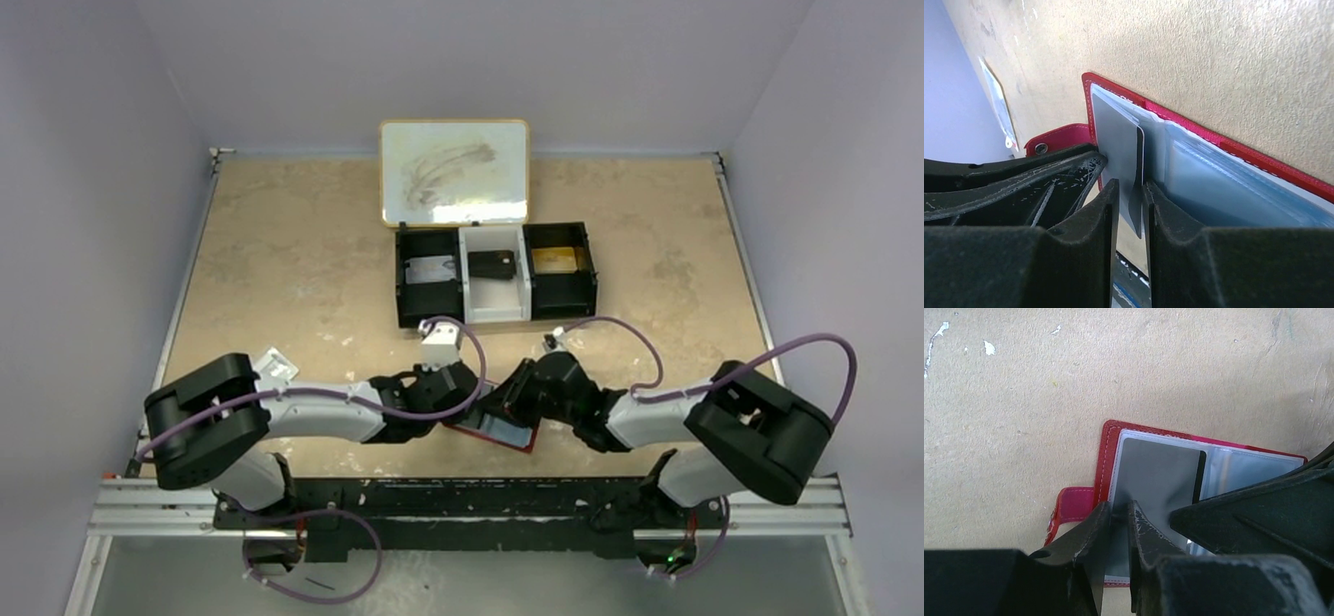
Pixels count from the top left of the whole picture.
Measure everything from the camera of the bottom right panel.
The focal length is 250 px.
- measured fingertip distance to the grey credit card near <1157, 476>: 31 mm
